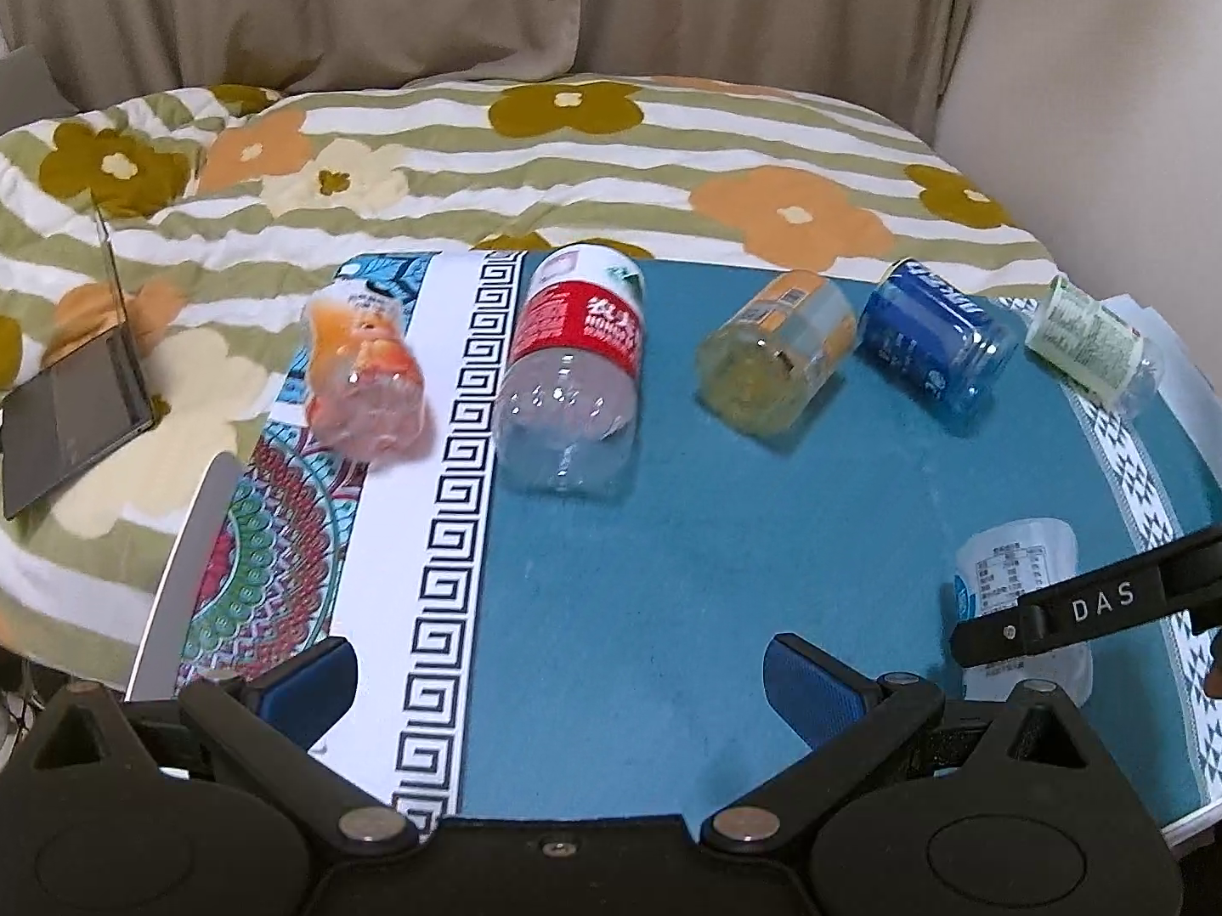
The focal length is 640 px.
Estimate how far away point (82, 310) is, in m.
0.651
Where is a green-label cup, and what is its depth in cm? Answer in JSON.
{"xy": [1094, 347], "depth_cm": 30.8}
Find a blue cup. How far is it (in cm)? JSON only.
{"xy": [935, 336], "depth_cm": 29.4}
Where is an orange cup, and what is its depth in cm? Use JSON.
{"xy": [365, 383], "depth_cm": 26.2}
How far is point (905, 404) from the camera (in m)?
0.327
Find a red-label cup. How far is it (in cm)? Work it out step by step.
Location: (573, 372)
Endpoints: (505, 362), (641, 376)
Apparent span = √((641 - 505)² + (376 - 362)²) = 137 px
Real span ≈ 6.0 cm
Depth = focal length × real span / apparent span = 640 × 6.0 / 137 = 28.0 cm
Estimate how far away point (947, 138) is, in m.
1.066
